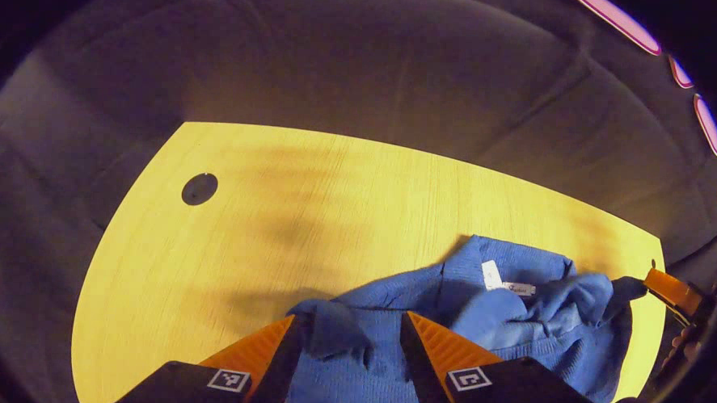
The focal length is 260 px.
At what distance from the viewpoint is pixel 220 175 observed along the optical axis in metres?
0.335

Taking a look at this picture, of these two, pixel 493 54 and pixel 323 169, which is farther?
pixel 323 169

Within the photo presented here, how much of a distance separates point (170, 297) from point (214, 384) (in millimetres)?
275

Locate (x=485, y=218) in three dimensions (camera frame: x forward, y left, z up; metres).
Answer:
(0.321, -0.173, -0.022)

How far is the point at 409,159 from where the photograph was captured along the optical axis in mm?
359

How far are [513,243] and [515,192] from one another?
0.343ft

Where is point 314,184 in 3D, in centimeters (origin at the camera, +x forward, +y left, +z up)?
(33.5, 5.8, 2.6)

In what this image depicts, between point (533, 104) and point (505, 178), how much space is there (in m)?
0.159

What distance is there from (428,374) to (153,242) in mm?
382

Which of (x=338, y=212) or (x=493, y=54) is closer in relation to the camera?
(x=493, y=54)

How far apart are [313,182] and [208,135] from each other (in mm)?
217

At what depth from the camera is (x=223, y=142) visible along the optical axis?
36.1 cm

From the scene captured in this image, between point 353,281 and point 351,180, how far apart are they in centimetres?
14.8

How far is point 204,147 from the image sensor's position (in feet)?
1.174

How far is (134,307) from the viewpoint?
0.750 feet

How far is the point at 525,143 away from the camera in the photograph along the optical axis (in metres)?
0.286

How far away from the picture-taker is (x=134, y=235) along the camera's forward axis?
283mm

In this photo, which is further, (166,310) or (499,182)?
(499,182)

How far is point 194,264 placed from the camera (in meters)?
0.273

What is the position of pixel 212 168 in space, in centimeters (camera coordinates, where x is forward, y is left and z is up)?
(34.0, 21.5, 6.2)

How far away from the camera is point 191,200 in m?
0.315
